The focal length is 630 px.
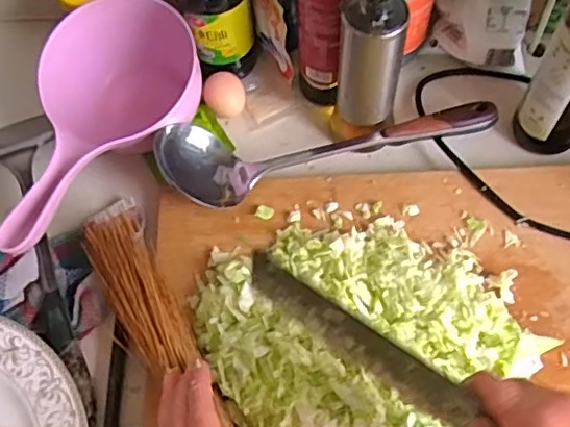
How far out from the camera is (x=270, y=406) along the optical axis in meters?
0.461

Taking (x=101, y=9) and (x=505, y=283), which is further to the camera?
(x=101, y=9)

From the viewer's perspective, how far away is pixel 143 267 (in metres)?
0.521

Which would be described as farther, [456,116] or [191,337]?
[456,116]

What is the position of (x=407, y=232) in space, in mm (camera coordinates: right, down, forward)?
(109, 17, 558)

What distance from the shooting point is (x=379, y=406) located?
455 millimetres

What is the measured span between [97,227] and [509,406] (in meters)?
0.367

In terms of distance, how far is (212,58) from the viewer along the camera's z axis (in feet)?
2.075

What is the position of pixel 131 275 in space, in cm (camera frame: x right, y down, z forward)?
(-12.3, 5.0, 51.3)

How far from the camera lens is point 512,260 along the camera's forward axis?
1.781 ft

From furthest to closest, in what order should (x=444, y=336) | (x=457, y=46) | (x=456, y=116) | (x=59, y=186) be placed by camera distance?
(x=457, y=46) > (x=456, y=116) > (x=59, y=186) > (x=444, y=336)

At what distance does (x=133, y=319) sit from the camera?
0.505 meters

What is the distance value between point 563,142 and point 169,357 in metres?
0.415

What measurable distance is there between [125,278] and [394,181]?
0.831 ft

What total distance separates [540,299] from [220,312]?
0.267m

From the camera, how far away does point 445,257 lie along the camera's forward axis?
0.543m

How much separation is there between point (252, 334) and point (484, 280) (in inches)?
7.92

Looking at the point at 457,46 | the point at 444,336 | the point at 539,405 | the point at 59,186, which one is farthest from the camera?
the point at 457,46

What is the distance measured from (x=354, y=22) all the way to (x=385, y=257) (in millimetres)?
192

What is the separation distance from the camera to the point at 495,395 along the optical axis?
348 mm

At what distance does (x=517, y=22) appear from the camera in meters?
0.619

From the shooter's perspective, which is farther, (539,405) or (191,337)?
(191,337)

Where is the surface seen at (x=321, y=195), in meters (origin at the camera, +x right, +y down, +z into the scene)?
(0.034, -0.017, 0.579)
